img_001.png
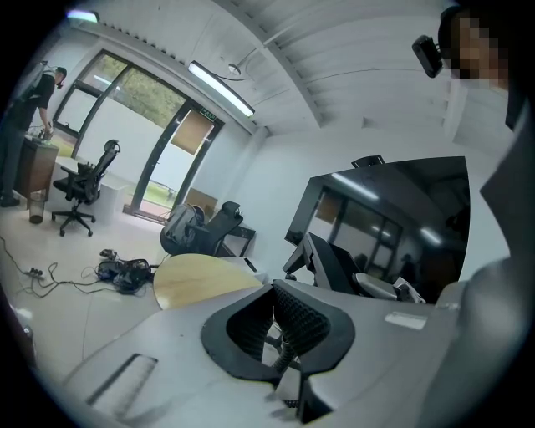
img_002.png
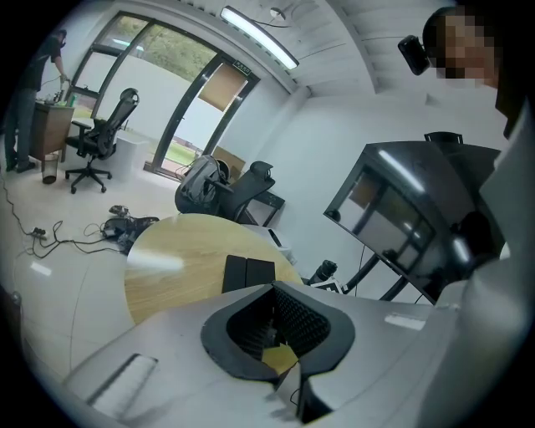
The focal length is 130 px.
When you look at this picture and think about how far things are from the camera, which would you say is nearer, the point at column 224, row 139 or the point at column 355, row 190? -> the point at column 355, row 190
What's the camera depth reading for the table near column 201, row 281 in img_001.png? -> 0.494 meters
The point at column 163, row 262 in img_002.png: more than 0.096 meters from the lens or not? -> yep
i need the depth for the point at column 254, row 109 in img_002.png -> 1.831 meters
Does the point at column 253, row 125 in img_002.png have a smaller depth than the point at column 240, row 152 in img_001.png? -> yep
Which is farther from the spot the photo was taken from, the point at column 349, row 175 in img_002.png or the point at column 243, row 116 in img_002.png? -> the point at column 243, row 116 in img_002.png
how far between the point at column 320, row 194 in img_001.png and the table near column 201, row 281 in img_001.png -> 0.998 meters
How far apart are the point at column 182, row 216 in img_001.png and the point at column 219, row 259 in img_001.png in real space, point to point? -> 0.565 meters
